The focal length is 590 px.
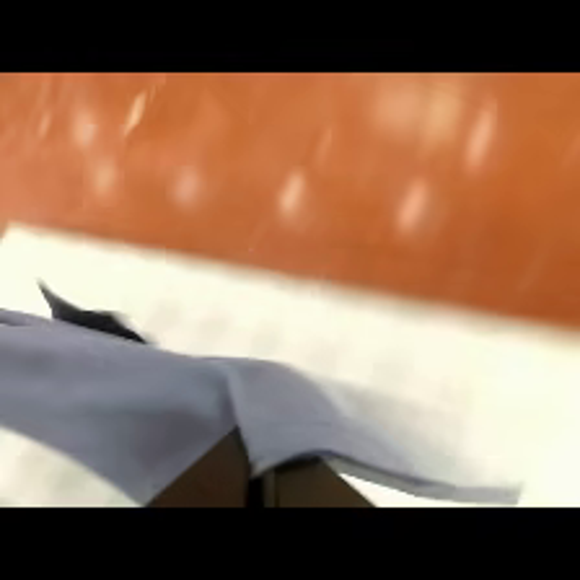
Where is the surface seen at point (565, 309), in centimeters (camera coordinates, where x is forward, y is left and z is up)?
(58.6, -30.9, 1.3)

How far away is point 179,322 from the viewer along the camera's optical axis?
74.4cm

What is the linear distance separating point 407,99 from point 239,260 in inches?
11.50

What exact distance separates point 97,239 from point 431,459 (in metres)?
0.570

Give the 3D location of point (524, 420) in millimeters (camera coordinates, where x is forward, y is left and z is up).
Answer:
(559, -256, -93)

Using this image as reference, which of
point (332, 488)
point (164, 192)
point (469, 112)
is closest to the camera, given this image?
point (332, 488)

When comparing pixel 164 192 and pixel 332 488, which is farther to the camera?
pixel 164 192

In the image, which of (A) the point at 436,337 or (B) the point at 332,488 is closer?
(B) the point at 332,488

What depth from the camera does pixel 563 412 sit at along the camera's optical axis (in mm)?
548

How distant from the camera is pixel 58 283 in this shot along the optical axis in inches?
33.71

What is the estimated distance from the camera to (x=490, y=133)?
0.530m

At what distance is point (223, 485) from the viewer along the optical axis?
141 millimetres

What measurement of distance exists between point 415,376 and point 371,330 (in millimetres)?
72

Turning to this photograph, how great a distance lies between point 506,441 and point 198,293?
394 mm

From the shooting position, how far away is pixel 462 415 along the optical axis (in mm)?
583

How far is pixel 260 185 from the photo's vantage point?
27.18 inches

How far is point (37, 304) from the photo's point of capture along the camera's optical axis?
0.849m

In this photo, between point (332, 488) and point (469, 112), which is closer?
point (332, 488)

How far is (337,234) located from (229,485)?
56.0 cm

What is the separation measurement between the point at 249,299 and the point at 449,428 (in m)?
0.275

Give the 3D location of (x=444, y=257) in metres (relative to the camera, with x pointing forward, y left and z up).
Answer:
(0.622, -0.201, 0.068)

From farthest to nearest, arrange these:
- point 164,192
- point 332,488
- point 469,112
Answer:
point 164,192
point 469,112
point 332,488

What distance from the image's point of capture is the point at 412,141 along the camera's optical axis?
0.567 meters
